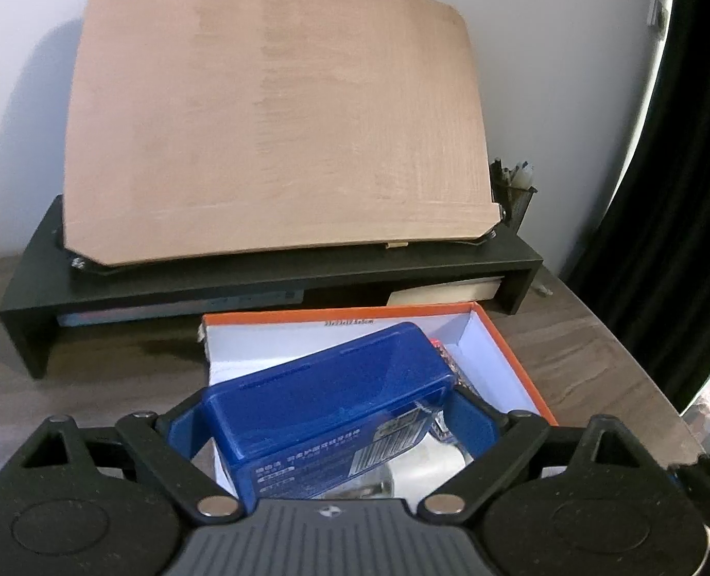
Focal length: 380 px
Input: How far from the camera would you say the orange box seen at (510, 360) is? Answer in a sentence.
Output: The orange box seen at (510, 360) lies at roughly 282 mm from the camera.
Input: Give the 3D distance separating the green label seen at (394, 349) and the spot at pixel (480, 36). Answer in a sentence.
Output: No green label in view, so I can't say.
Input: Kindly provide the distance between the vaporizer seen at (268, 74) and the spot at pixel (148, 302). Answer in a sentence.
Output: I'd need a view that shows the vaporizer, and this one doesn't.
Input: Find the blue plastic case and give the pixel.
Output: (334, 406)
